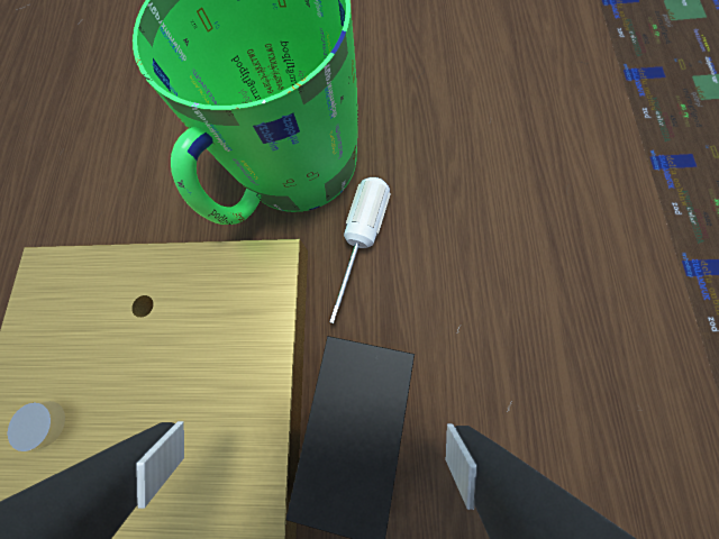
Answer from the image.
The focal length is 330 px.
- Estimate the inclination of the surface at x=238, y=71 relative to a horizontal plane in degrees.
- 86°
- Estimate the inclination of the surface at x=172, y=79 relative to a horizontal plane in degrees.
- 89°
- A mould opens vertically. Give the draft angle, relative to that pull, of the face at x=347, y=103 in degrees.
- 2°
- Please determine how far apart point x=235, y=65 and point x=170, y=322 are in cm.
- 16 cm
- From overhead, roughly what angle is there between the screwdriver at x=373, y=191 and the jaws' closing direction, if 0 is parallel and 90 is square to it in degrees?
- 74°
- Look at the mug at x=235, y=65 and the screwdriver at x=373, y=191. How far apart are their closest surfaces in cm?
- 1 cm
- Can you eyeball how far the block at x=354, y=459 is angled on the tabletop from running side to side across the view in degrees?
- 78°
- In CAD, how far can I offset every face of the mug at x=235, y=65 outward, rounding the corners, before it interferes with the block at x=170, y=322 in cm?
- 1 cm
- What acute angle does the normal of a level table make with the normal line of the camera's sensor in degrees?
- 17°
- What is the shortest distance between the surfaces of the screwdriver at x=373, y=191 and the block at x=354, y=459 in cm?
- 1 cm
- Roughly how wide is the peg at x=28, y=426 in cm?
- 2 cm
